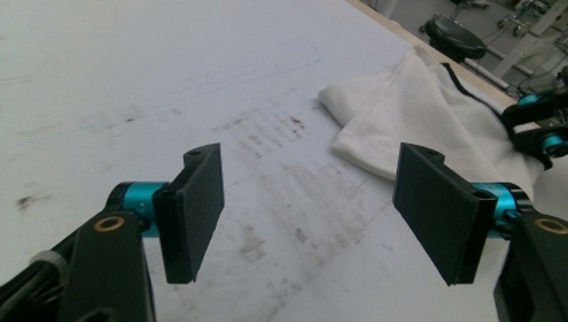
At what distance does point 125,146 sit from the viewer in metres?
0.184

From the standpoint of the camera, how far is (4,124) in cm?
17.2

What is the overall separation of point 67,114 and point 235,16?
230 millimetres

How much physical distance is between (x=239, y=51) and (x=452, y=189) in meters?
0.266

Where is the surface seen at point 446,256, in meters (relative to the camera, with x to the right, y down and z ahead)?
(0.045, 0.027, 0.081)

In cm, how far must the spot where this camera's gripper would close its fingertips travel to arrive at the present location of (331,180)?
10.7

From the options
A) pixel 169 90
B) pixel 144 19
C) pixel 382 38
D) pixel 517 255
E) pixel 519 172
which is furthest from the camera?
pixel 382 38

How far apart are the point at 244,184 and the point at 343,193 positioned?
7.2cm

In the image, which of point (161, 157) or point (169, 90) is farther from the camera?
point (169, 90)

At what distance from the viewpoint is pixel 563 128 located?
0.862 feet

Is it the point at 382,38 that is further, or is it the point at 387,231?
the point at 382,38

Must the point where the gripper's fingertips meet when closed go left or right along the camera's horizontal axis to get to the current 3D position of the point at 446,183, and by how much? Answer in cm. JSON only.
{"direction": "right", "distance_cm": 3.6}

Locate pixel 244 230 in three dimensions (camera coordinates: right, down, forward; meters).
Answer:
(-0.023, 0.040, 0.170)

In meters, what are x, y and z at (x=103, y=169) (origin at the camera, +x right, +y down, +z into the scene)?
(-0.106, 0.005, 0.170)

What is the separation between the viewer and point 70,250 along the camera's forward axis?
6.6cm

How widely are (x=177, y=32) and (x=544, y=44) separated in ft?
11.043

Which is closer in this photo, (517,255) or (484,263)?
(517,255)

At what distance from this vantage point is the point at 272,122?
9.42 inches

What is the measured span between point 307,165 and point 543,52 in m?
3.368

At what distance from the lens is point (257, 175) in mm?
199

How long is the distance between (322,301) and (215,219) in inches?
3.46

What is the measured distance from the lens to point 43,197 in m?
0.150

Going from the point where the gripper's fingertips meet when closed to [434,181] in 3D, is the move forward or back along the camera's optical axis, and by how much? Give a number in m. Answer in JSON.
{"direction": "back", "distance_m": 0.025}

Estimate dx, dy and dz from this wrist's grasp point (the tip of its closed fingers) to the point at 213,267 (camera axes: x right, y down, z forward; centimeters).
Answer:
(-4.7, 5.4, 4.0)

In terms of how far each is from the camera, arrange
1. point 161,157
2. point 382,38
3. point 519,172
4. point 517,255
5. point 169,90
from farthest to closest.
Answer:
point 382,38
point 519,172
point 169,90
point 161,157
point 517,255

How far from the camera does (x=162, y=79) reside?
0.236 meters

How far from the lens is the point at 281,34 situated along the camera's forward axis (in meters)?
0.351
